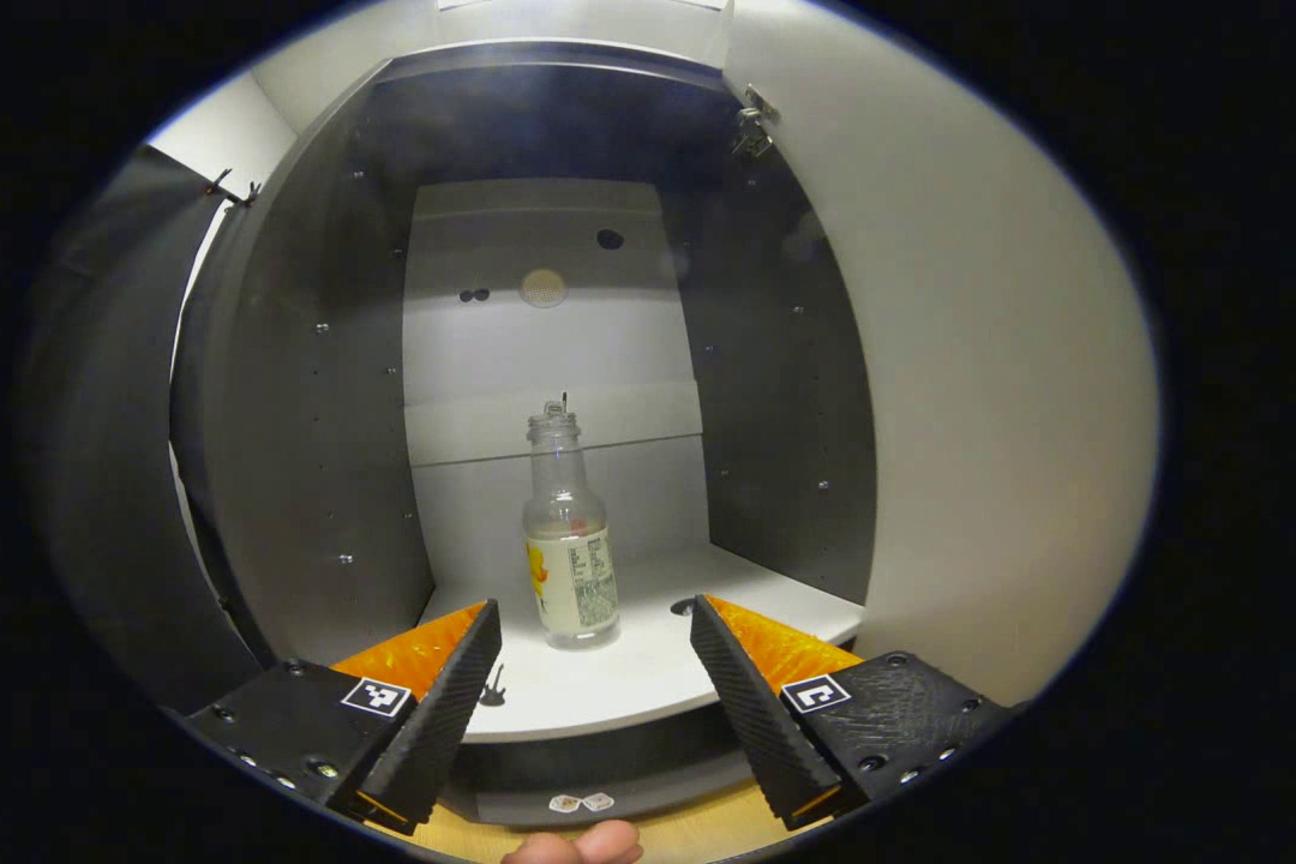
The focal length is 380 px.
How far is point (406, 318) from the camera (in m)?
0.363
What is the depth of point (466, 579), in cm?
36.5
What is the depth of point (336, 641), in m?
0.140
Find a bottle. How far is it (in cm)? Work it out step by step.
Position in the image: (573, 577)
Endpoints: (523, 530), (606, 518)
Size in the image = sqrt((606 - 523)^2 + (530 - 518)^2) = 84 px
Physical size ≈ 5.6 cm
Distance = focal length * physical size / size in the image = 380 * 5.6 / 84 = 25.3 cm
